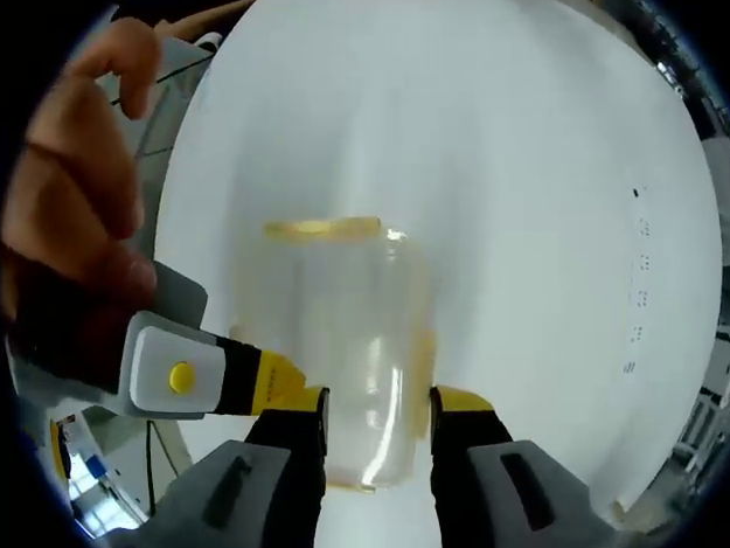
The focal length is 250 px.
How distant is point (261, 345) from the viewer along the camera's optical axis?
203 mm

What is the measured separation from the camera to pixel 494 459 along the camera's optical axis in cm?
4.8

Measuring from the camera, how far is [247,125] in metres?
0.203

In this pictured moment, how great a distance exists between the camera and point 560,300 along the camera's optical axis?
168 mm

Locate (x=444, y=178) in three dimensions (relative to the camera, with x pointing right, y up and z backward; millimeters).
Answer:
(63, 77, -180)

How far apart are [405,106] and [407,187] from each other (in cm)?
8.1

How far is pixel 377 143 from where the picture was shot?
0.610ft

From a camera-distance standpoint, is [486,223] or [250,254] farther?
[250,254]

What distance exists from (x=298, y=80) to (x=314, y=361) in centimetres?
27.9

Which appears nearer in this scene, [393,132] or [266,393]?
[266,393]

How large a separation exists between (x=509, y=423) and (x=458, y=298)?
0.142 m

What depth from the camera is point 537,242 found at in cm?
17.0

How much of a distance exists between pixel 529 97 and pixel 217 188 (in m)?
0.334

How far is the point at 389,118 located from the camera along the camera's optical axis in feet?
0.603

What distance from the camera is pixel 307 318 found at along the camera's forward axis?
0.632 ft

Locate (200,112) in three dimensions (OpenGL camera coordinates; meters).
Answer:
(-0.214, 0.208, -0.214)

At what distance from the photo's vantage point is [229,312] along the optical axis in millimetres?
209

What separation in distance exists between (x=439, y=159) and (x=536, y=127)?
0.115 metres

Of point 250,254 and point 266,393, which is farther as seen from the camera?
point 250,254

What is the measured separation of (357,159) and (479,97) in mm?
135

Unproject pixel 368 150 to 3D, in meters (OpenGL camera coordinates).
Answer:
(0.002, 0.103, -0.187)
